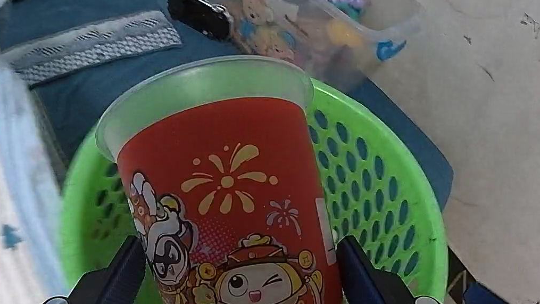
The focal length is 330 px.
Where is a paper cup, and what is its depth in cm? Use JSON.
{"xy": [211, 148], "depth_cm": 8.7}
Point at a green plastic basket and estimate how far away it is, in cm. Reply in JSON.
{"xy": [379, 197], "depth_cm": 27.6}
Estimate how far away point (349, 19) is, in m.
0.470
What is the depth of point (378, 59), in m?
0.580
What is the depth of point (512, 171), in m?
0.608
